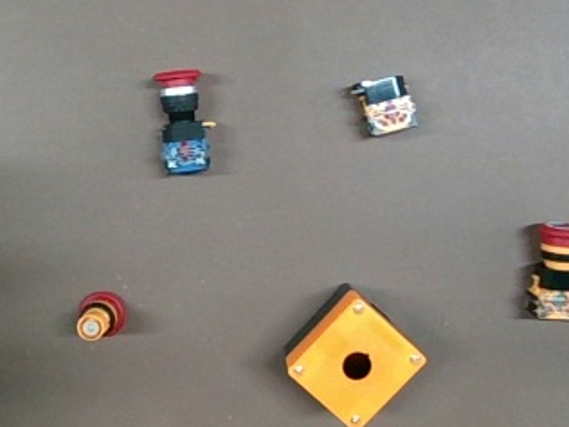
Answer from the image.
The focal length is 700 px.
Question: Let me know whether the surface at (368, 110) is farther from the camera than 280 mm.
Answer: yes

Question: In this picture, how far from the camera is the surface at (553, 137), in millimetres? Leave out the unit.
Answer: 575

Question: Estimate how far from the lens the surface at (299, 148) is. Use millimetres. Leave out the unit.
Answer: 565

